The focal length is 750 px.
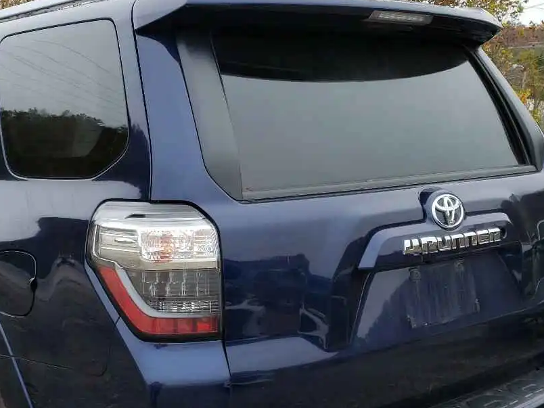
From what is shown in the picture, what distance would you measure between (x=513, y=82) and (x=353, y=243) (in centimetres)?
3187

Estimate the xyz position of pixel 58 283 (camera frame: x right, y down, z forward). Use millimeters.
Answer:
(-545, 201, 1855)

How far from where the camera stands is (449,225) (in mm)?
2163

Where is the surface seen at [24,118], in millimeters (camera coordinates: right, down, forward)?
(-747, -262, 2214)

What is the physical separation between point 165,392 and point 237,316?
25 cm

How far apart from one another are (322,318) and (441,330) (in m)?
0.45

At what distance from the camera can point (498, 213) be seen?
92.6 inches

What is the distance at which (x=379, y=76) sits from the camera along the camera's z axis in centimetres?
237

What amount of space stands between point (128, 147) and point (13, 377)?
2.34 ft

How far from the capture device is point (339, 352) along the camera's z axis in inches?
75.7

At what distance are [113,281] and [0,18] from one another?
1416 mm

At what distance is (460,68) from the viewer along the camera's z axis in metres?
2.70

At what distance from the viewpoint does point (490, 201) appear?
7.68 feet

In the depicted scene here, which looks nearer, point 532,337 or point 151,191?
point 151,191

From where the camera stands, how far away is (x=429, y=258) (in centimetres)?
211

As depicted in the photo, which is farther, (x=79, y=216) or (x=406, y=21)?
(x=406, y=21)

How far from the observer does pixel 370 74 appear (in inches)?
92.5

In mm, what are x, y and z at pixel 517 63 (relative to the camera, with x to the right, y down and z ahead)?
(10037, -5737, 33001)

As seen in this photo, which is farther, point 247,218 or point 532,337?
point 532,337

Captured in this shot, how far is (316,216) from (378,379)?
0.48 meters

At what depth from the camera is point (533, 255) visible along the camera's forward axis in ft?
8.19
